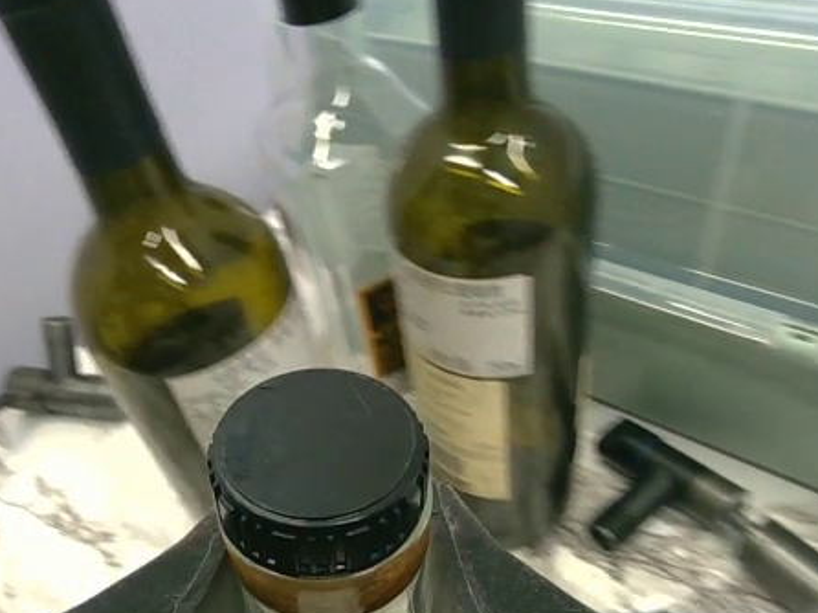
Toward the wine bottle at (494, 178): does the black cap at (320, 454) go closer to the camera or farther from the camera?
Farther
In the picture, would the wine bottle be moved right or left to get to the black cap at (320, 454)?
Left
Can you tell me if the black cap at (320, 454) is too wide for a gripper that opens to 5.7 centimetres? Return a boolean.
False
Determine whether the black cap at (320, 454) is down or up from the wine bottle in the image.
Down
